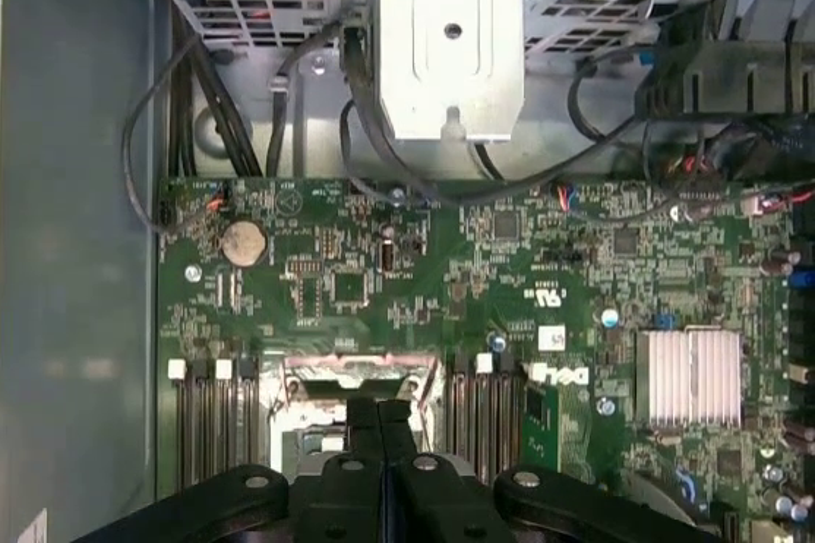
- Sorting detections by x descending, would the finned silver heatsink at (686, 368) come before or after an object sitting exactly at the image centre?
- Before.
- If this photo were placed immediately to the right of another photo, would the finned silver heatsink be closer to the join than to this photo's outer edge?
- No.
